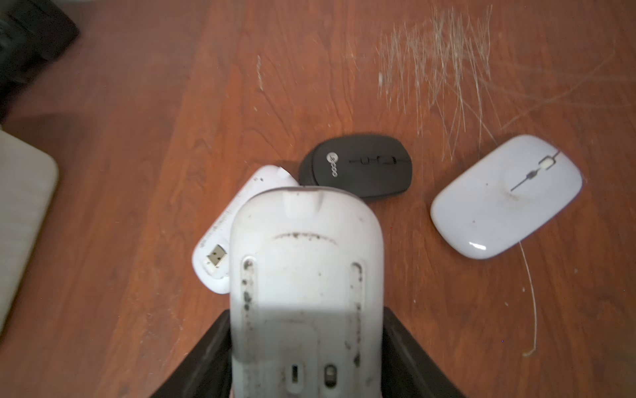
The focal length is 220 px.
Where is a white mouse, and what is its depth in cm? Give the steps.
Location: (517, 187)
Edge pixels: (446, 240), (563, 153)
Span in pixels = √((563 - 446)² + (240 - 153)²) = 146 px
Actual span ≈ 11.0 cm
Distance = focal length · actual span / span in pixels = 220 · 11.0 / 146 = 16.6 cm
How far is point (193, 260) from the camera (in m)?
0.183
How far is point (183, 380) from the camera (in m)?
0.057
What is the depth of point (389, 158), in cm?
18.8
